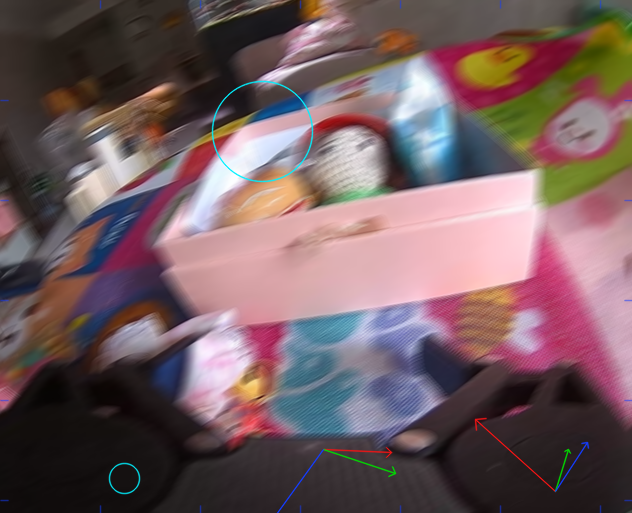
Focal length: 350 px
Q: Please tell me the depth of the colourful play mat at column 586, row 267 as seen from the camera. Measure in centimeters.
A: About 15.8 cm
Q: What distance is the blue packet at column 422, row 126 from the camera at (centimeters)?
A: About 20.7 cm
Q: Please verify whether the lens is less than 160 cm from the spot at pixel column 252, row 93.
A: Nope
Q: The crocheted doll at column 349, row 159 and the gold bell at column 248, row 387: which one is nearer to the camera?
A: The gold bell
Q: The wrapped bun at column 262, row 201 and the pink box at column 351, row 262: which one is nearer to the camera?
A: The pink box
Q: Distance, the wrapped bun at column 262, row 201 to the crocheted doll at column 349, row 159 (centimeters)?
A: About 6.1 cm
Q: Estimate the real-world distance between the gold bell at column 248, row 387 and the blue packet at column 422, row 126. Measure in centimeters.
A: About 18.5 cm
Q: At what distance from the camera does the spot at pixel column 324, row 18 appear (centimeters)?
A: About 187.6 cm
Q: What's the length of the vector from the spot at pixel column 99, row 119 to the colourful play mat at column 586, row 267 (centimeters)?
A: About 117.6 cm
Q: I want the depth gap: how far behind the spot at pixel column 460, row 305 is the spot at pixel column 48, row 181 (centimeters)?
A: About 246.1 cm
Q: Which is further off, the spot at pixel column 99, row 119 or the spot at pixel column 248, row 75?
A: The spot at pixel column 248, row 75
